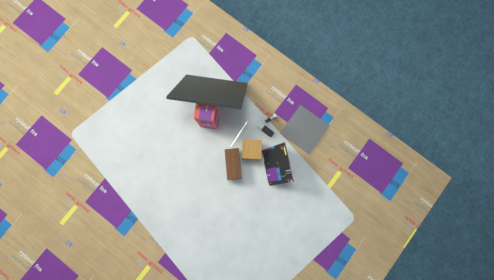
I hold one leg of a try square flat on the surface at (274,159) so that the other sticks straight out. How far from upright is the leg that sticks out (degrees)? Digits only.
59
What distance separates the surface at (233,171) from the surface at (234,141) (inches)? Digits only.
3
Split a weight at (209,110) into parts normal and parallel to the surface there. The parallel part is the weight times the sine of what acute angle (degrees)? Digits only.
0
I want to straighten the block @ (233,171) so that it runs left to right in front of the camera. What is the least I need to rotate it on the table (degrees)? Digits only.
84
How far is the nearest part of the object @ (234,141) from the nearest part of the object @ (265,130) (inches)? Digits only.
1
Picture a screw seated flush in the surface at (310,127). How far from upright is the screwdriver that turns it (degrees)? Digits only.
0
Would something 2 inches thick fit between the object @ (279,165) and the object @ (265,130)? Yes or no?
no
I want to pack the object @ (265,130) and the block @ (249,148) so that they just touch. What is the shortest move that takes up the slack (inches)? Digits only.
1
